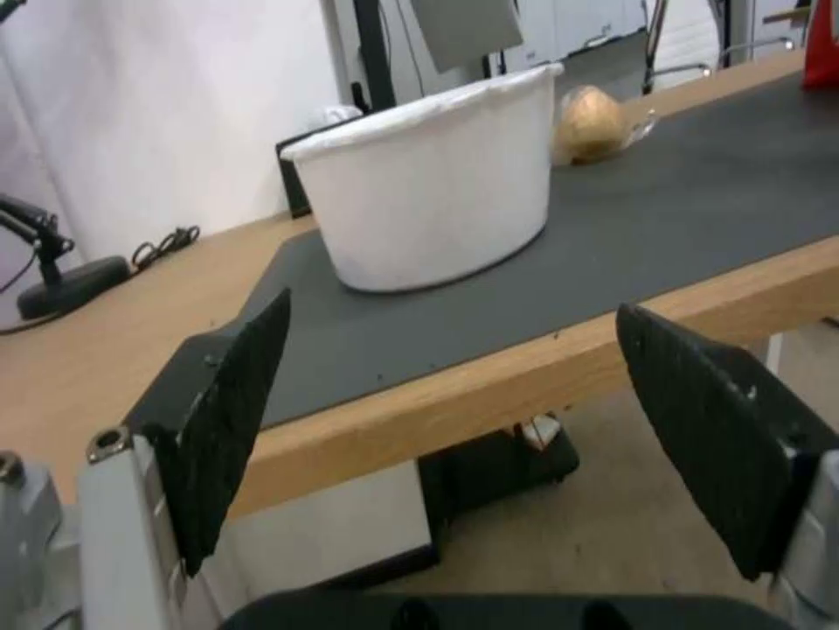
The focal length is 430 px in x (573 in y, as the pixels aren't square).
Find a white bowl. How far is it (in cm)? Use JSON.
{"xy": [426, 189], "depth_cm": 27.0}
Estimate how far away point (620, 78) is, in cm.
306.2
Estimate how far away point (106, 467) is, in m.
0.07
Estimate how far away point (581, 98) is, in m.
0.48
